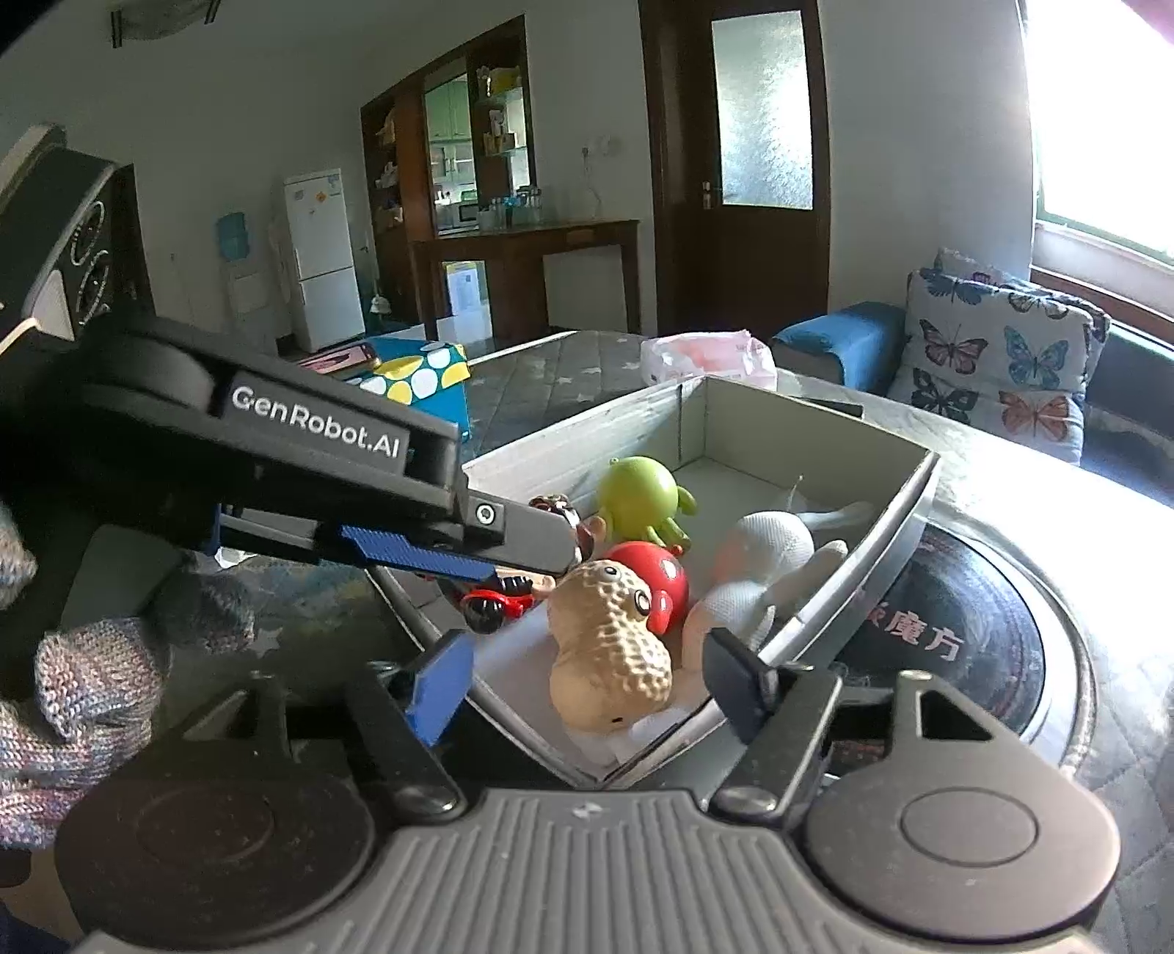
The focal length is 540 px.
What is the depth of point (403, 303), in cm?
405.2
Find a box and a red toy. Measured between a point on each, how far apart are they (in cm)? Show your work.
Box: pixel (739, 445), depth ≈ 38.0 cm
Red toy: pixel (666, 604), depth ≈ 22.2 cm
Difference in the image plane ≈ 11.3 cm
Depth difference = 38.0 - 22.2 = 15.8 cm
Straight-line distance = √(difference in the image plane² + depth difference²) = √(11.3² + 15.8²) = 19.4 cm
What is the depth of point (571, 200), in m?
2.491
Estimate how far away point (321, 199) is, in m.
3.256
